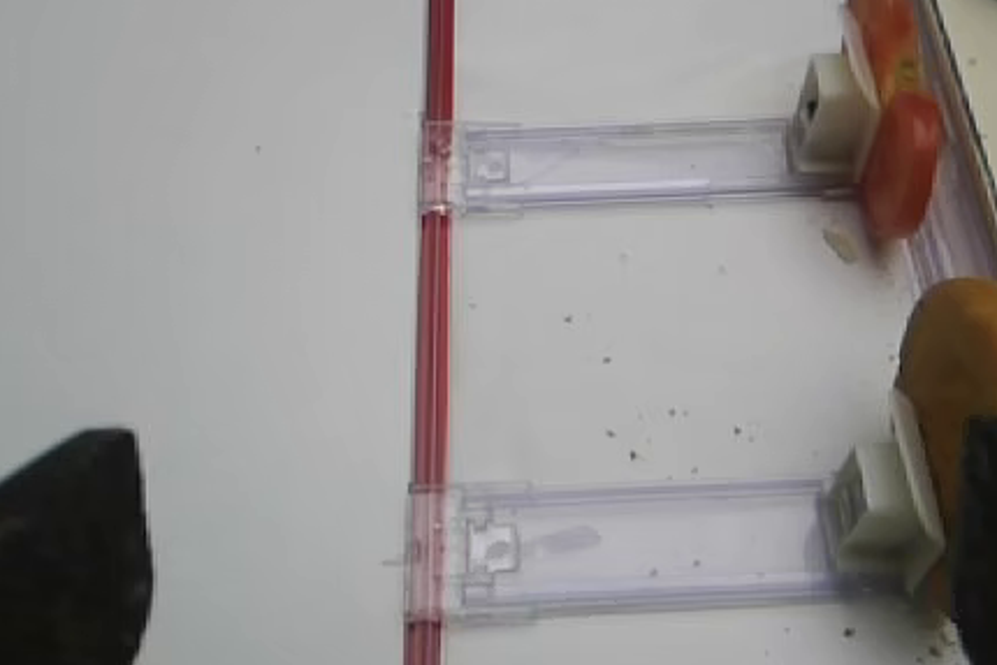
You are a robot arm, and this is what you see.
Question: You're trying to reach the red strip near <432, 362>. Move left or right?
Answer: Left.

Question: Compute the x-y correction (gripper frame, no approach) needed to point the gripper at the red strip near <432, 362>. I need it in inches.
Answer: Left 1.4 in, down 3.9 in.

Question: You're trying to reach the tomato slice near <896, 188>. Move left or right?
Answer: Right.

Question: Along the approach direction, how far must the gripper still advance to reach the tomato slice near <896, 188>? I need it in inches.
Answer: 9.0 in.

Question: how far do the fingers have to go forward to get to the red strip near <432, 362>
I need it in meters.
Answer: 0.223 m.

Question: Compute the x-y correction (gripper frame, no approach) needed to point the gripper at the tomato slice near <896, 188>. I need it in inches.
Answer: Right 4.3 in, down 1.7 in.

